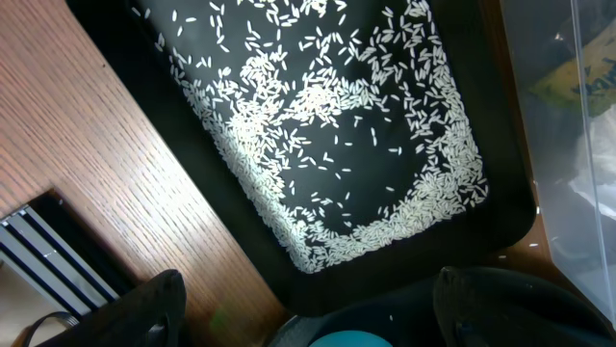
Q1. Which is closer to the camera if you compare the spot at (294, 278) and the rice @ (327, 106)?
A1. the rice @ (327, 106)

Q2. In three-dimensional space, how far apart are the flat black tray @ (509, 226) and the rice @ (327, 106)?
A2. roughly 15.0cm

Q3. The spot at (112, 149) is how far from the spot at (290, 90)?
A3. roughly 14.3cm

